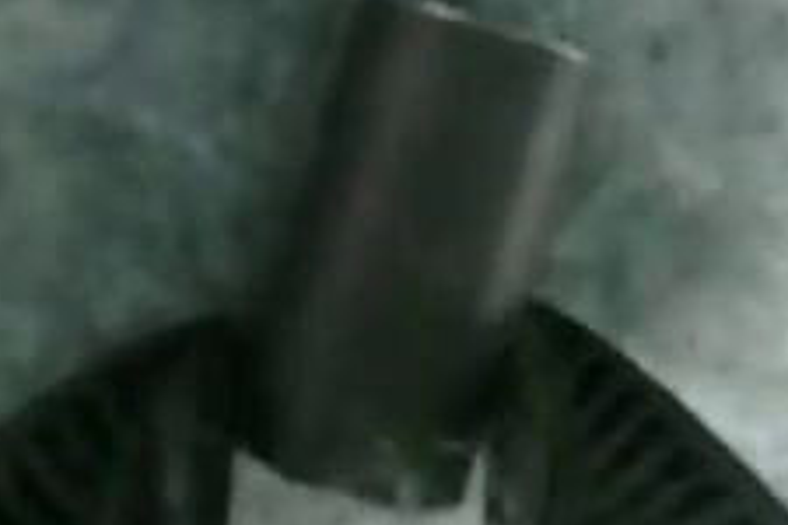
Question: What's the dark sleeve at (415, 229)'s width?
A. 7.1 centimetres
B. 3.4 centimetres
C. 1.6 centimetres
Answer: C. 1.6 centimetres

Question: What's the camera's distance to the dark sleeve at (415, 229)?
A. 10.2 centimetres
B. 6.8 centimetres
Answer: A. 10.2 centimetres

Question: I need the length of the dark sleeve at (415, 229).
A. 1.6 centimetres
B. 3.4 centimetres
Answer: B. 3.4 centimetres

